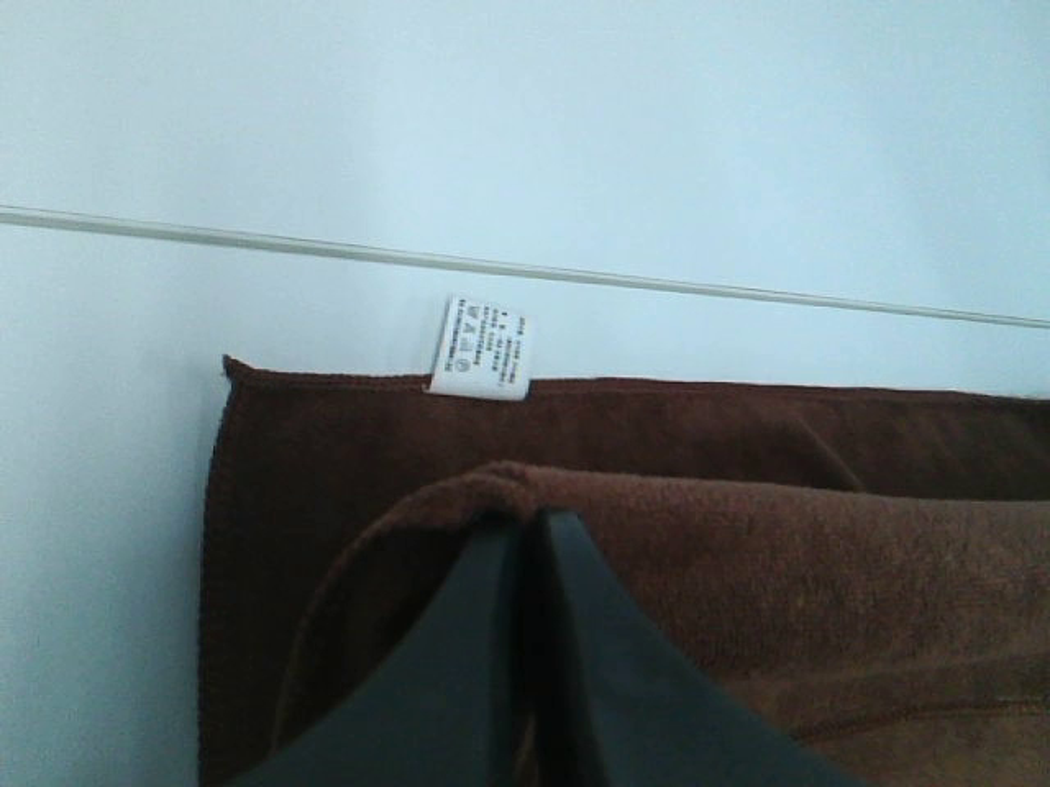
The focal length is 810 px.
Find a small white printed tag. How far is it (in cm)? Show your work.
Pixel: (479, 348)
Endpoints: (438, 343), (530, 362)
Size in the image = sqrt((530 - 438)^2 + (362 - 343)^2) = 94 px
Real size ≈ 2.8 cm
Distance from the camera = focal length * real size / size in the image = 810 * 2.8 / 94 = 24.1 cm
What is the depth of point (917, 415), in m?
0.29
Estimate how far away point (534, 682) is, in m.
0.11
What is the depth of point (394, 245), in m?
0.23
